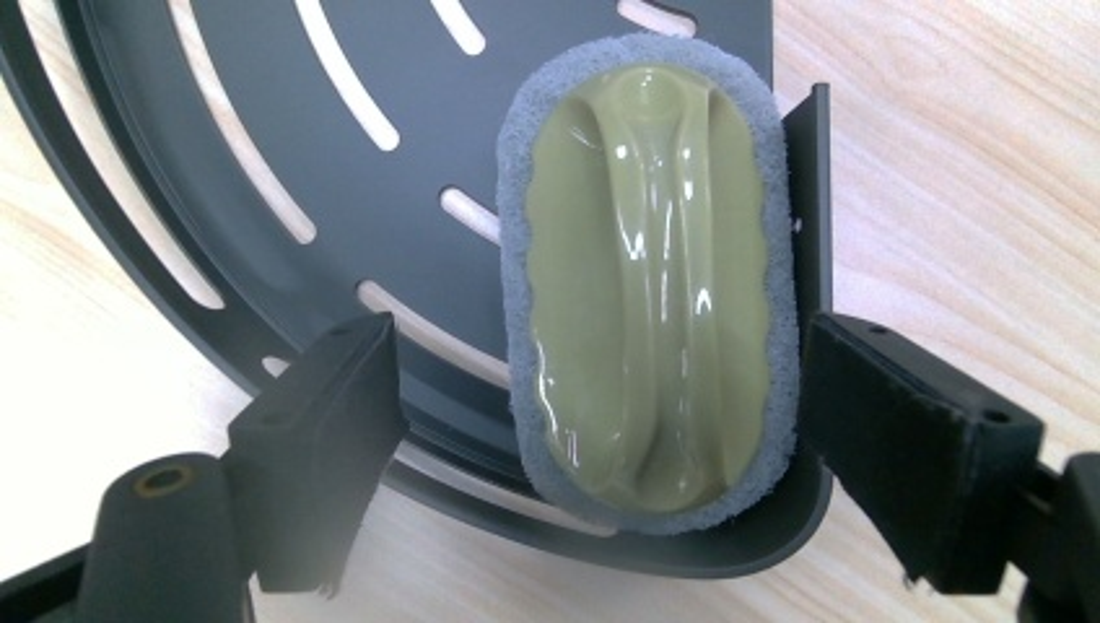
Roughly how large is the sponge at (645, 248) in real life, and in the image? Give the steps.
Real size ≈ 13.5 cm
Opposite edges: (630, 35), (666, 532)
Size in pixels = sqrt((666 - 630)^2 + (532 - 35)^2) = 498 px
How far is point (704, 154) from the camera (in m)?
0.14
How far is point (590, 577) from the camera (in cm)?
18.5
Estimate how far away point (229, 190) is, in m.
0.18
